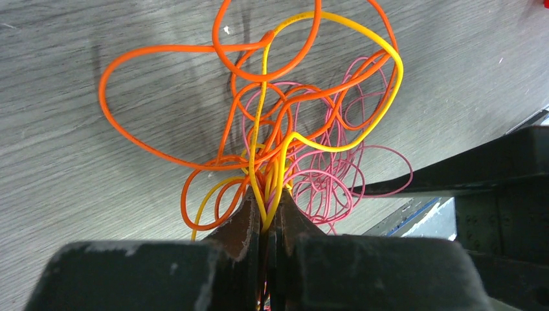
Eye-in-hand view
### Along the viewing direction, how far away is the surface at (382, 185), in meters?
0.189 metres

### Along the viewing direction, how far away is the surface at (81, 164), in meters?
0.107 metres

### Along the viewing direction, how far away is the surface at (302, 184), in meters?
0.202 metres

